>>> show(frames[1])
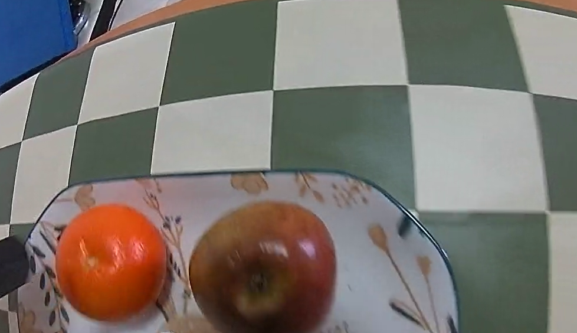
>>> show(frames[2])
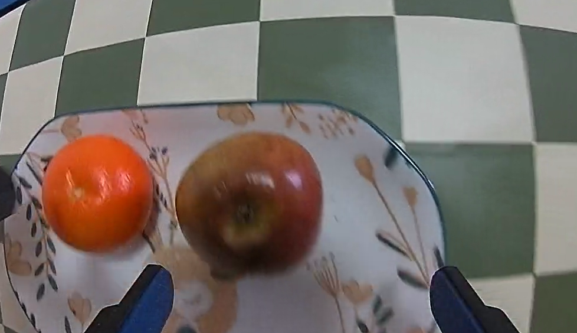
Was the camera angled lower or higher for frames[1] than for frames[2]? Higher.
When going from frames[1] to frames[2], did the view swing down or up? Down.
